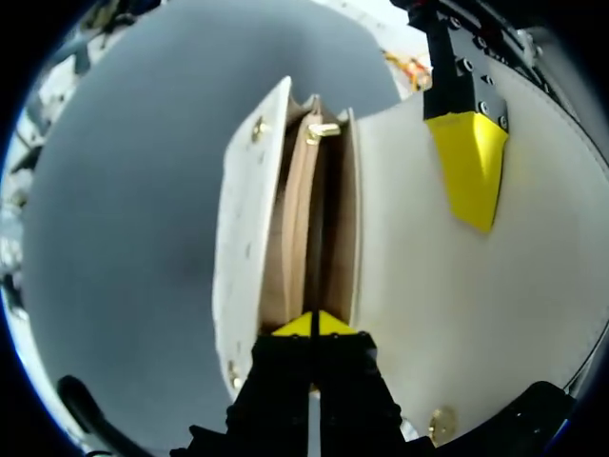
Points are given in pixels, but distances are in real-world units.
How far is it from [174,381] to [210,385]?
1.61 inches

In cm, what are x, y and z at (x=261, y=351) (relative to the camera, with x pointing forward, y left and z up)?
(6.7, 2.0, -4.4)

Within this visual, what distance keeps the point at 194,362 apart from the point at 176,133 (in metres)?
0.240

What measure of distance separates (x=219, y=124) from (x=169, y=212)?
0.374 feet

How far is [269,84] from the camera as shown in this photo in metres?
0.225

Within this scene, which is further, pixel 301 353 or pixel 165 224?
pixel 165 224

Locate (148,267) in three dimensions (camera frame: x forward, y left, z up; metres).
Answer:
(0.141, 0.154, -0.028)

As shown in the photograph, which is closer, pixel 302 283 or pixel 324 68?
pixel 302 283

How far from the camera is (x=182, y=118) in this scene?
16.4 centimetres

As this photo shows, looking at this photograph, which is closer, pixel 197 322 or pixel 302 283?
pixel 302 283

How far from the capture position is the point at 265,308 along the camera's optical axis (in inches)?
3.68

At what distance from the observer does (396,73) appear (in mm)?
2054

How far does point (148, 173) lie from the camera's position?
0.146 metres

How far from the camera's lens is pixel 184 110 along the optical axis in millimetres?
165

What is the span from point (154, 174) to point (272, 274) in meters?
0.170

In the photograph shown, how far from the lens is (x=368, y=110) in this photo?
326 mm

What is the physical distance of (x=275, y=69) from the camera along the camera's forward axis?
0.761 ft

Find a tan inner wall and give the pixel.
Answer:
(306, 220)
